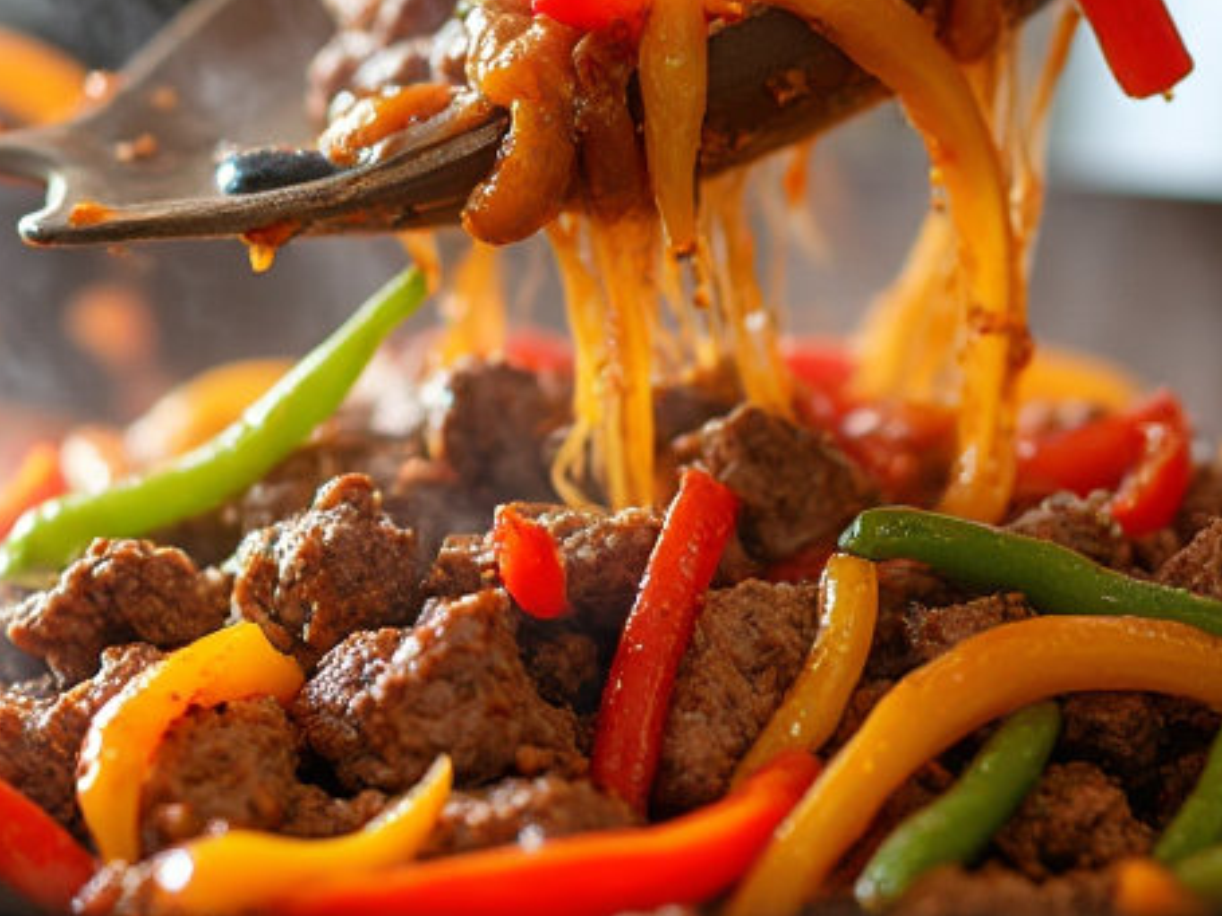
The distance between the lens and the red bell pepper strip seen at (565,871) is 45 cm.
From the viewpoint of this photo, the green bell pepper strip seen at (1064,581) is 50 cm away.
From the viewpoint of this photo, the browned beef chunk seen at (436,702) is 49 cm away.
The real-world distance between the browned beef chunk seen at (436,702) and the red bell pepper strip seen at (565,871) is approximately 4 cm.
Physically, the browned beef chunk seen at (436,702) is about 3 cm in length.
